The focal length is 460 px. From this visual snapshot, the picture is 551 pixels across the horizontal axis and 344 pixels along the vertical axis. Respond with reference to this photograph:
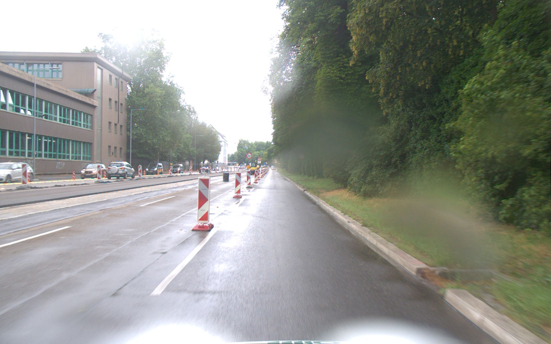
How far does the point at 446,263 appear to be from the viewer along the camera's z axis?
6.38 m

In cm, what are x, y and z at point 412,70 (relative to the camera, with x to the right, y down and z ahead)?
(558, -398, 1948)

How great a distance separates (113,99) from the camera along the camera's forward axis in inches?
2988

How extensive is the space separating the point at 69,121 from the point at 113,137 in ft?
51.0

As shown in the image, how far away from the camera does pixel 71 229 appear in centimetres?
1006

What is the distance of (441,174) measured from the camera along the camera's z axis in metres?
17.5

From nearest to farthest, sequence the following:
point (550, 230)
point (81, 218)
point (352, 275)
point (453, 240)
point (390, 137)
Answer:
point (352, 275) < point (453, 240) < point (550, 230) < point (81, 218) < point (390, 137)

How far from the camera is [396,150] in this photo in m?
19.7

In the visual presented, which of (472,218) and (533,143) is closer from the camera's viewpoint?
(533,143)

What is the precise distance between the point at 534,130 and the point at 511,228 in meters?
2.16

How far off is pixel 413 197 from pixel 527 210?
8.85 m

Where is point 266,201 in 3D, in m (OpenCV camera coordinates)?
(-0.61, 1.35, 20.28)

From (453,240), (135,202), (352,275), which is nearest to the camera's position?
(352,275)

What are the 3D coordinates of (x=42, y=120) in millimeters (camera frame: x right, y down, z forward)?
(-27045, -5289, 52749)

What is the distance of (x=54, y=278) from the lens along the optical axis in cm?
587

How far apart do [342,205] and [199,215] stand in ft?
23.0

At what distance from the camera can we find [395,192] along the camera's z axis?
67.7 ft

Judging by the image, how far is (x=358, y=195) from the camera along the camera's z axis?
19.9 metres

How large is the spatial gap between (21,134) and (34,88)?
5.41 metres

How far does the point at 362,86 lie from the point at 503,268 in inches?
800

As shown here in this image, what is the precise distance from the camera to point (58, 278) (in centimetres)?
586

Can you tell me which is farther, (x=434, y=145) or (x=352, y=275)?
(x=434, y=145)

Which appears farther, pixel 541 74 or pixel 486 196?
pixel 486 196
